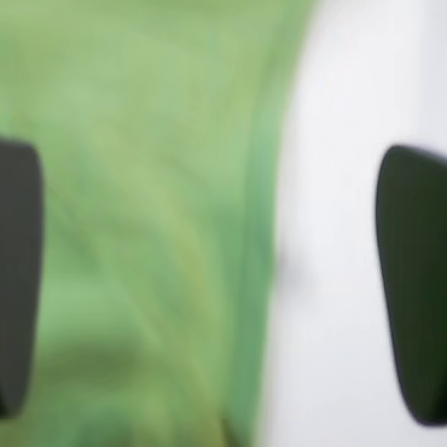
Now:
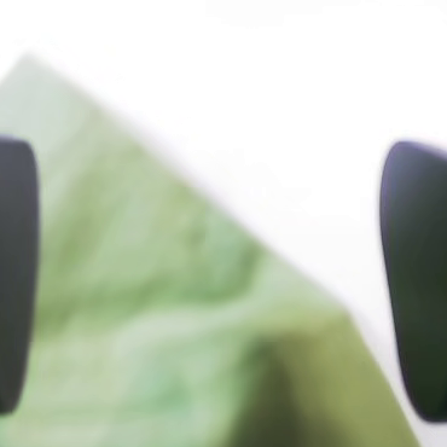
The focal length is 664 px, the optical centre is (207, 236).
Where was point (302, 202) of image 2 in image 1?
out of view
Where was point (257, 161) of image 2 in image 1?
out of view
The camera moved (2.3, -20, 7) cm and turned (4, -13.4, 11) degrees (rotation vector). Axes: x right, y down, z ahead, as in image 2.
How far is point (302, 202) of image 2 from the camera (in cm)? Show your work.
Same point in image 1: out of view, so can't triangulate
Depth by eye: about 18.7 cm
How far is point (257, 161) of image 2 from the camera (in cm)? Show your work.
Same point in image 1: out of view, so can't triangulate
Depth by eye: about 19.1 cm
